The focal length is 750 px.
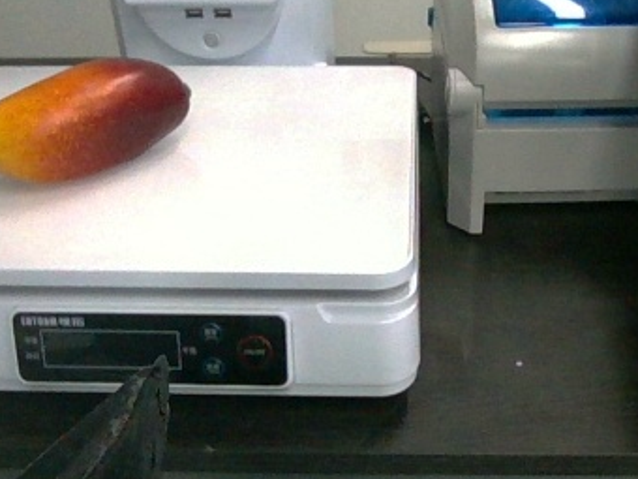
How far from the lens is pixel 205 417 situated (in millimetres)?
397

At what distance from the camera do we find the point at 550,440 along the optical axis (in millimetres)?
372

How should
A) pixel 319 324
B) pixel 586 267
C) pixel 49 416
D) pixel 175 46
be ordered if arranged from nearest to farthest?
1. pixel 319 324
2. pixel 49 416
3. pixel 586 267
4. pixel 175 46

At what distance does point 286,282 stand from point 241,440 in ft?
0.29

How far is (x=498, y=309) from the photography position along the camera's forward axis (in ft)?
1.52

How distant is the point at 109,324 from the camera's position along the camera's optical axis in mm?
368

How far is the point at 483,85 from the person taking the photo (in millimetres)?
475

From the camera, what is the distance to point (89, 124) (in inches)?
16.32

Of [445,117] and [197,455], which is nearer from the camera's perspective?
[197,455]

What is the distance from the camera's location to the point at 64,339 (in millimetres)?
374

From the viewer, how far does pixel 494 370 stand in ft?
1.36

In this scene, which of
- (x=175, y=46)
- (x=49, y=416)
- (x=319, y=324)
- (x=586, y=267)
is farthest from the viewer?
(x=175, y=46)

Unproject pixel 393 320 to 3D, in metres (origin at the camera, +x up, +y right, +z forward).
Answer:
(-0.039, 0.036, 0.363)

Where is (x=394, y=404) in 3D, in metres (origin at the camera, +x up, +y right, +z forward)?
(-0.087, 0.040, 0.400)

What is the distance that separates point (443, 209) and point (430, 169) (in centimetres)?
5.2

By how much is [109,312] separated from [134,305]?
0.039 feet

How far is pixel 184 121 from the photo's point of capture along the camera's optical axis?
50.8 centimetres

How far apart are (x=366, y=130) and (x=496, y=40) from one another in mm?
100

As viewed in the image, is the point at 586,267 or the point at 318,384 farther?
the point at 586,267

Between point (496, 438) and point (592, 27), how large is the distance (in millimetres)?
260

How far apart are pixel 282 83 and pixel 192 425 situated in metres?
0.27

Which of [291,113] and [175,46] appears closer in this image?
[291,113]

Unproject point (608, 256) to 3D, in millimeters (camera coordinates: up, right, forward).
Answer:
(-12, 197, 500)
